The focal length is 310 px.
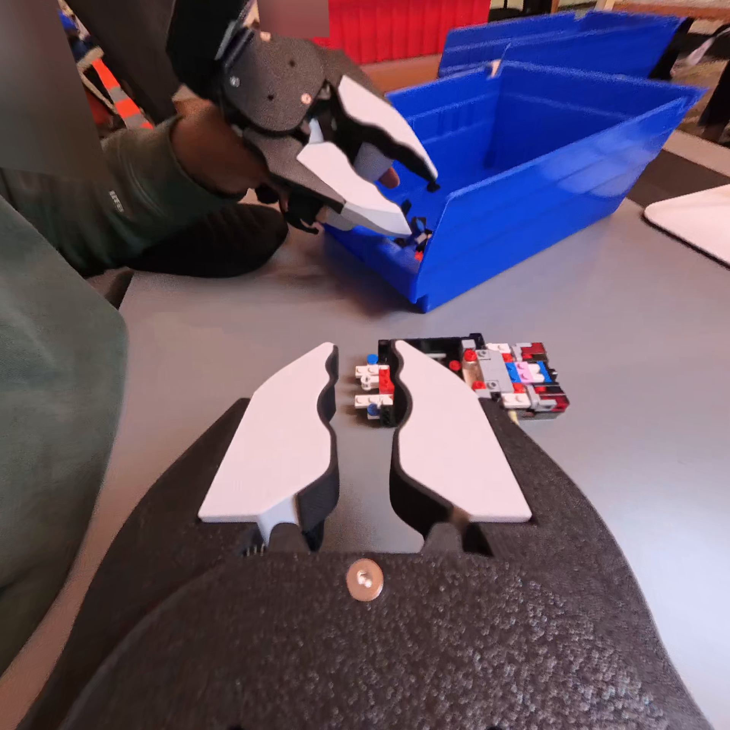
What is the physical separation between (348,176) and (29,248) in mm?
230

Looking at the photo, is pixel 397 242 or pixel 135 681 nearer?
pixel 135 681

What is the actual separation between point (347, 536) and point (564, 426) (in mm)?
147

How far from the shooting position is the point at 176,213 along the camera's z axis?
28.8 cm

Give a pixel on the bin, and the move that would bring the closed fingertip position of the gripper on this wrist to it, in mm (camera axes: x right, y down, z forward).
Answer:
(553, 178), offset (133, -124, 72)

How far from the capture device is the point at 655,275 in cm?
26.8

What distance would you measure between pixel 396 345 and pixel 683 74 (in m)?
4.35

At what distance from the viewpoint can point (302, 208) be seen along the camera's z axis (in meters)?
0.22

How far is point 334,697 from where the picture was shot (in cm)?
3.8

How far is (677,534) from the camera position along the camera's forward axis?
152 millimetres

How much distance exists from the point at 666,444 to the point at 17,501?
1.146 feet

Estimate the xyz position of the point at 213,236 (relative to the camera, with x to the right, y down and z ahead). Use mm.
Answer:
(-164, -140, 333)

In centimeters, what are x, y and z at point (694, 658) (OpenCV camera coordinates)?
(13.5, 12.0, 12.5)

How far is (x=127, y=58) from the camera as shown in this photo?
29.16 inches

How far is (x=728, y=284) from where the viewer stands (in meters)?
0.25

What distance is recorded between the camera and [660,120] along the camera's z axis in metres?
0.24

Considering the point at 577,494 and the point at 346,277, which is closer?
the point at 577,494

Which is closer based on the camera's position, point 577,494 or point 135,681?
point 135,681
